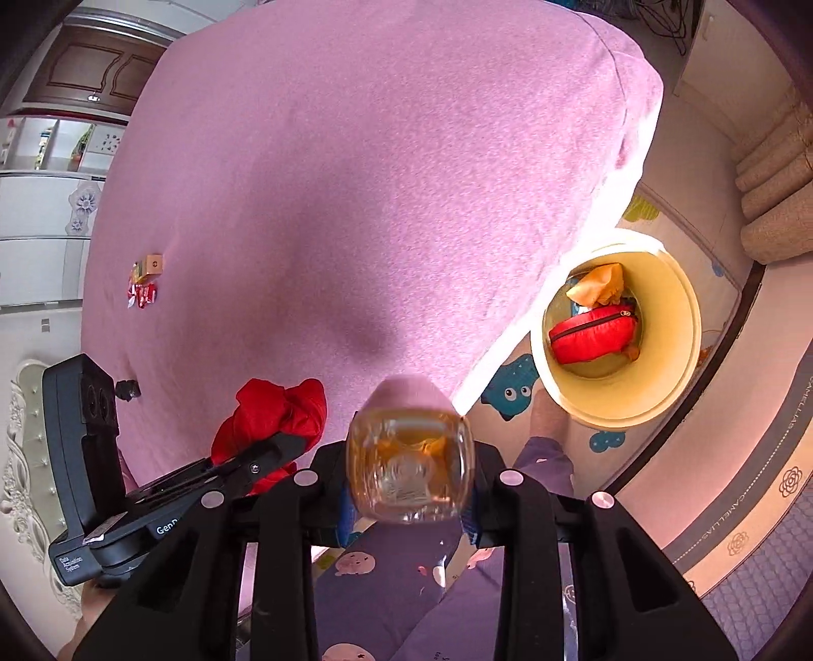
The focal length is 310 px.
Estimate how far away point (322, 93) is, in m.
0.24
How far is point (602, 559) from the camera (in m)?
0.05
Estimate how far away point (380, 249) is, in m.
0.22
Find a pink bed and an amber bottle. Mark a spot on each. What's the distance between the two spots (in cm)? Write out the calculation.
Pink bed: at (356, 178), depth ≈ 22.3 cm
Amber bottle: at (409, 471), depth ≈ 8.1 cm
Offset in the image plane ≈ 17.0 cm
Depth offset = 22.3 - 8.1 = 14.2 cm
Total distance = √(offset in the image plane² + depth offset²) = √(17.0² + 14.2²) = 22.2 cm
